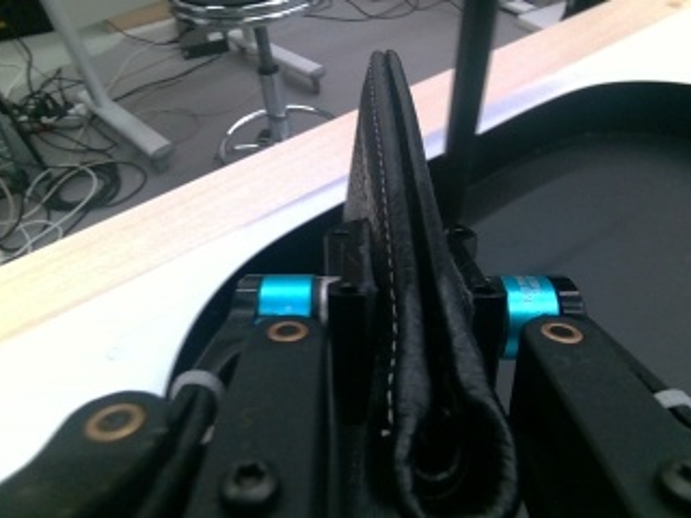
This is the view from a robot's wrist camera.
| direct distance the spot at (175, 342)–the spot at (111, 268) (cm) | 6.7 |
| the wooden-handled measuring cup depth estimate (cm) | no wooden-handled measuring cup in view |
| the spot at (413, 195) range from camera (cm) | 11.1 |
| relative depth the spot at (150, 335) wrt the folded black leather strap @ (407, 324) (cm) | 10.4 |
